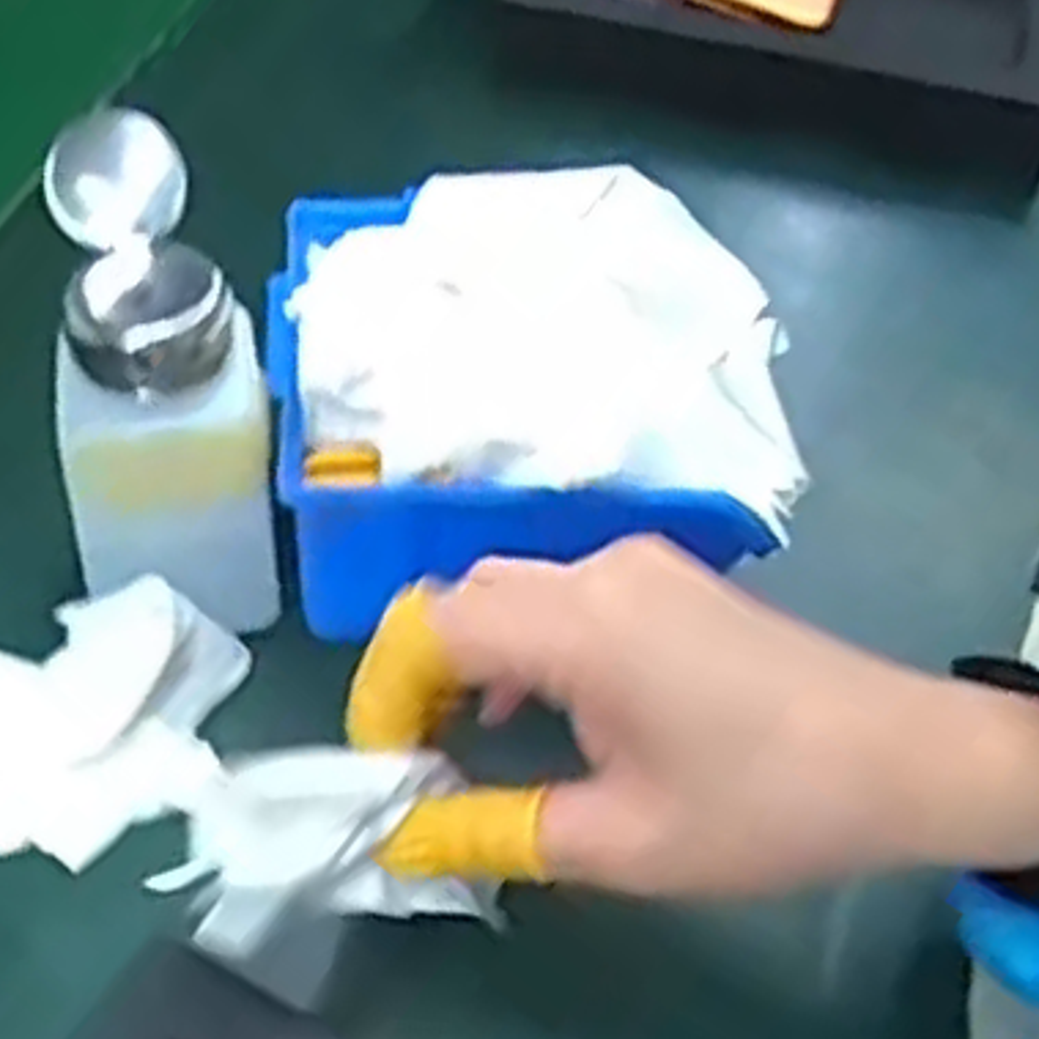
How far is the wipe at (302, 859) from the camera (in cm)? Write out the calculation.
Opposite edges: (194, 931), (494, 888)
Real size: about 6.5 cm
Size in the image = sqrt((494 - 194)^2 + (931 - 888)^2) = 303 px
Focal length: about 1640 px
Distance from the camera = focal length * real size / size in the image = 1640 * 6.5 / 303 = 35.2 cm
